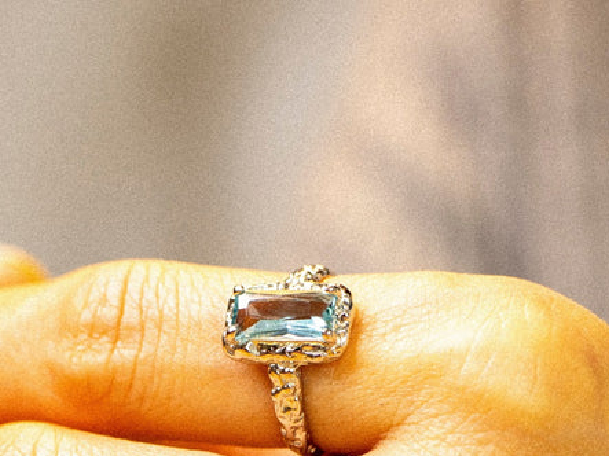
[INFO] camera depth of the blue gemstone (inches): 5
